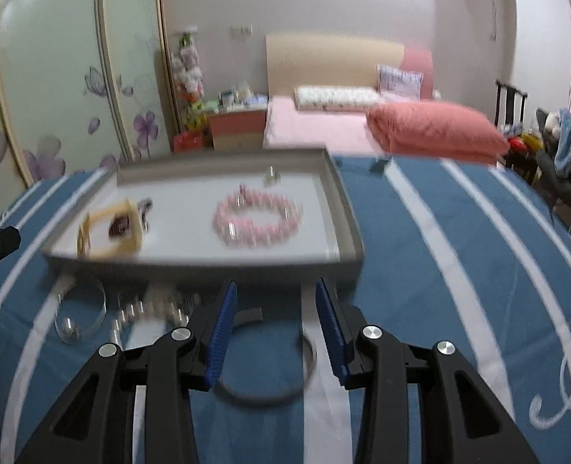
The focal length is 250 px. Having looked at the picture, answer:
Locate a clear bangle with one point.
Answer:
[80,317]

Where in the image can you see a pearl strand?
(149, 310)

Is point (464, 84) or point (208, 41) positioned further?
point (464, 84)

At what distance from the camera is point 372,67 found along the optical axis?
1.68 meters

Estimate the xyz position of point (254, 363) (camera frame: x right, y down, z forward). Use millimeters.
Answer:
(-20, 87, 150)

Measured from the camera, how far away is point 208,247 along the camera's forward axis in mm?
232

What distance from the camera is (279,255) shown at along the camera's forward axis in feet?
0.73

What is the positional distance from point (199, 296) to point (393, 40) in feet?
7.84

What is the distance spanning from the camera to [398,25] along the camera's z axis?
1.46 meters

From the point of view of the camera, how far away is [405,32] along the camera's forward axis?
149.0cm

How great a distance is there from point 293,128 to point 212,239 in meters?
1.25

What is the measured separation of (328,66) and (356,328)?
2.15 metres

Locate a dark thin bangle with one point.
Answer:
(265, 369)

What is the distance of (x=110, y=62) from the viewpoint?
37.35 inches

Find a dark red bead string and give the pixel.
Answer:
(123, 224)

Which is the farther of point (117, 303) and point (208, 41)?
point (208, 41)

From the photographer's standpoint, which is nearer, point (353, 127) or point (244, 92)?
point (353, 127)

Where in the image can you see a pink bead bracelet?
[257,217]

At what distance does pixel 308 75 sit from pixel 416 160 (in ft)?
5.90

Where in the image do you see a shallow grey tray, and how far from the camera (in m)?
(342, 197), 0.249 m

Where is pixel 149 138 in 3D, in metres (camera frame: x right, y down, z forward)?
(-1.014, -0.691, 1.601)

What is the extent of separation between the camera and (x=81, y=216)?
25.0 centimetres

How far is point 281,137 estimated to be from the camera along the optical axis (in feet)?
4.11
